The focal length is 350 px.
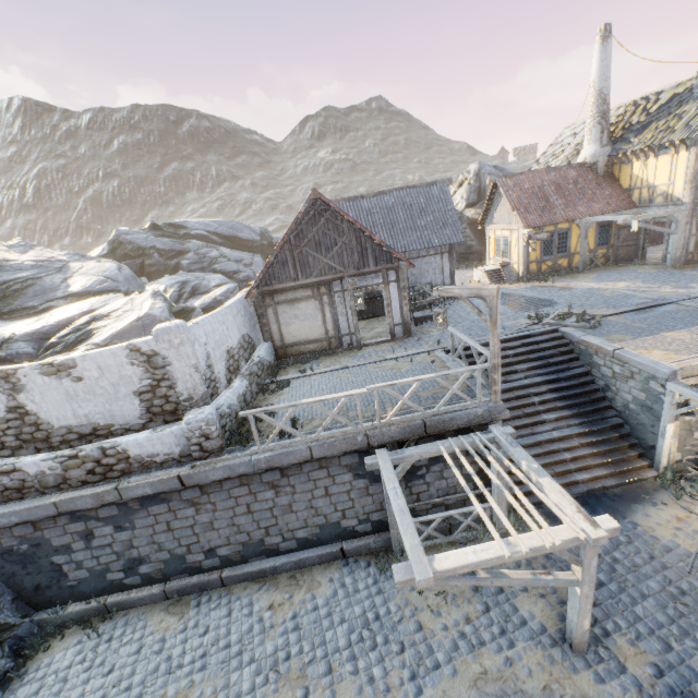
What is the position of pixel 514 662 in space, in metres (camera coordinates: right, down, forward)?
(3.10, 5.89, 6.55)

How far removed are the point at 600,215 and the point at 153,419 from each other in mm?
23511

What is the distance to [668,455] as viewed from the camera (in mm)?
9648

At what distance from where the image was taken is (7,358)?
12258 millimetres

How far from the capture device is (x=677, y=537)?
324 inches

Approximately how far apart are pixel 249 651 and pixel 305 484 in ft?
11.5

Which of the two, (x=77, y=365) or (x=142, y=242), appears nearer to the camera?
(x=77, y=365)

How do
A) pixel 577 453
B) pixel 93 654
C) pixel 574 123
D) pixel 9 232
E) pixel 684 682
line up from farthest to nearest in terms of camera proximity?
pixel 9 232 > pixel 574 123 > pixel 577 453 > pixel 93 654 > pixel 684 682

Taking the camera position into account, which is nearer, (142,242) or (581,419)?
(581,419)

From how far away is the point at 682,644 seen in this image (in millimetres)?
6398

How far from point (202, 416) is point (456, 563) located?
611cm

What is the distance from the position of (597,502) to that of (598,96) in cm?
2166

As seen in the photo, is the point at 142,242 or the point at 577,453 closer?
the point at 577,453

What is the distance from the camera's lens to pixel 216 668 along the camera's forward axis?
23.9 feet

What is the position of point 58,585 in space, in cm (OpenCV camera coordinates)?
(-724, 588, 869)

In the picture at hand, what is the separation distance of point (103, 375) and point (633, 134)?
26.8 metres

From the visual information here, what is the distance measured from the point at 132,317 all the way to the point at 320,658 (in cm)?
1207

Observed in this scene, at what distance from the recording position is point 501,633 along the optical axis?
702cm

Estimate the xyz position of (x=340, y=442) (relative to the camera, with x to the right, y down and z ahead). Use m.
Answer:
(-0.20, 2.27, 8.48)

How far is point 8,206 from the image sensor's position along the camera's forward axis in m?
76.7

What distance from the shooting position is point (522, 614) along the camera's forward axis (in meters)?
7.27

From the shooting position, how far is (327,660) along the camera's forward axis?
708 centimetres

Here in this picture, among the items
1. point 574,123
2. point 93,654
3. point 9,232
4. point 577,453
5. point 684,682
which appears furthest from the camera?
point 9,232
